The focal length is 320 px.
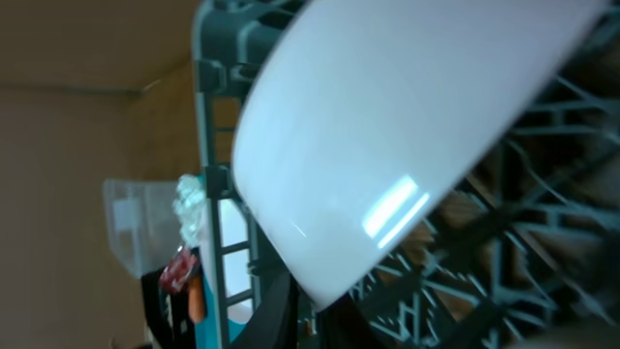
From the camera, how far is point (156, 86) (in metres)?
0.715

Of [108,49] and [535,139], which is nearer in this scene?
[535,139]

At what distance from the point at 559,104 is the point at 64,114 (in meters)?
1.071

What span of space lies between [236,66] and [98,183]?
2.748ft

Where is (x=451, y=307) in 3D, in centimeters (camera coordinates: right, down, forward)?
(9.7, 9.1, 21.1)

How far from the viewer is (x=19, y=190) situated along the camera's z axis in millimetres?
802

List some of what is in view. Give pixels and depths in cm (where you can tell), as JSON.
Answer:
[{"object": "clear tub", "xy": [131, 218]}, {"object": "grey rack", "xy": [542, 282], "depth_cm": 16.8}, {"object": "wooden table", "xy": [167, 121], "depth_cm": 67.4}, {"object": "red wrapper", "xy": [175, 271], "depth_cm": 56.6}, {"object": "carrot", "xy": [199, 301], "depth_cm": 58.0}, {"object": "crumpled napkin", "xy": [191, 207], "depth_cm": 52.2}]

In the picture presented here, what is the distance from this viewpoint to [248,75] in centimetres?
29.9

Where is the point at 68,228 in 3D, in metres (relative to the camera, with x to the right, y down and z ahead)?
(-0.668, 0.154, 0.871)

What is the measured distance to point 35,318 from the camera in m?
0.826

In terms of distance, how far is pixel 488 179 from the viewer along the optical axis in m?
0.186

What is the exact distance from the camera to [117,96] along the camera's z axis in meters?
0.947

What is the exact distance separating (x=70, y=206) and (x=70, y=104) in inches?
11.28

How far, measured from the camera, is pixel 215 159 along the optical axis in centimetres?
28.6

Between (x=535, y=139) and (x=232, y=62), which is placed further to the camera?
(x=232, y=62)

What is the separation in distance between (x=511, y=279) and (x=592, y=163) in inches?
2.98

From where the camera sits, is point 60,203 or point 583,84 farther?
point 60,203

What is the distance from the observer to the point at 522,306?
0.176m
